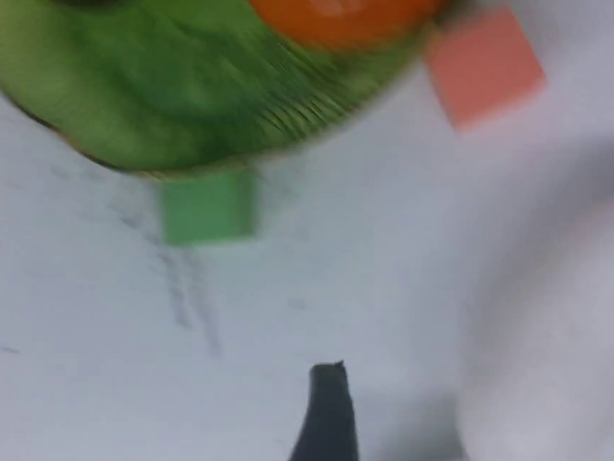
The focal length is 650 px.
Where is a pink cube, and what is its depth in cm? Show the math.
Location: (484, 66)
Endpoints: (462, 25), (503, 108)
Size in the image = √((503 − 462)² + (108 − 25)²) = 93 px
True size ≈ 3.7 cm
Depth = focal length × true size ÷ size in the image = 650 × 3.7 ÷ 93 = 25.9 cm
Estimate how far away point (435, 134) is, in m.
0.290
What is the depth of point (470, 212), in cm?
28.6
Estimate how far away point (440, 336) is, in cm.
29.1
